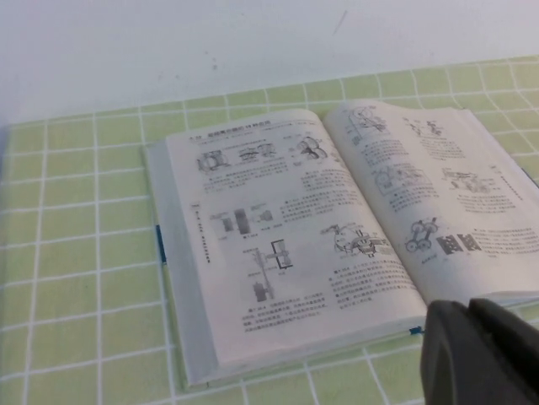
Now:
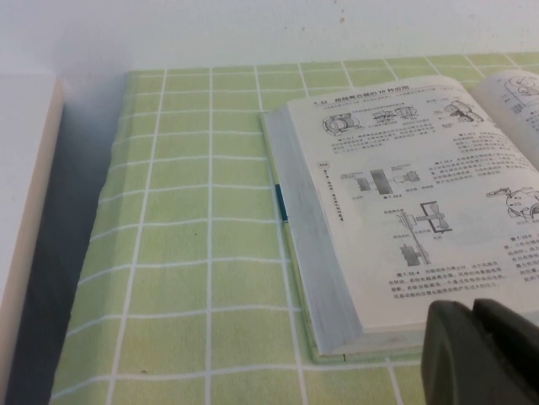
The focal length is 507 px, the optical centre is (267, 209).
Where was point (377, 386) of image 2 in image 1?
out of view
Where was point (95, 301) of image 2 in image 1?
out of view
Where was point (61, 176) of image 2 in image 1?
out of view
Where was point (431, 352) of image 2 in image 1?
on the gripper
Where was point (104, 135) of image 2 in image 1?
out of view
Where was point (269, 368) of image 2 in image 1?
out of view
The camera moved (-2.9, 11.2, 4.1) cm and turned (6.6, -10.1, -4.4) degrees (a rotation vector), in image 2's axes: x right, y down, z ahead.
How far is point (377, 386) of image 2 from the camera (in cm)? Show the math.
Match in image 1: out of view, so can't triangulate
Depth: about 27.6 cm
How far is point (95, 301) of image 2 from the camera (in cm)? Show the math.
Match in image 1: out of view, so can't triangulate
Depth: about 31.7 cm
